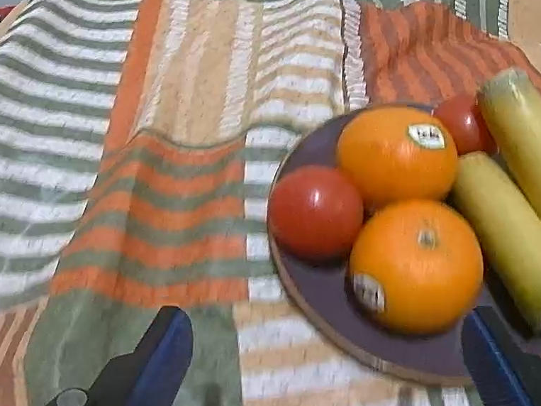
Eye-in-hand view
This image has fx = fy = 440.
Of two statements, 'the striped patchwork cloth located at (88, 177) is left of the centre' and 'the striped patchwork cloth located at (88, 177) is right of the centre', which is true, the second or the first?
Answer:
the first
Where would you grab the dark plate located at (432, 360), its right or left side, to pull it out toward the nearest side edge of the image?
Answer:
right
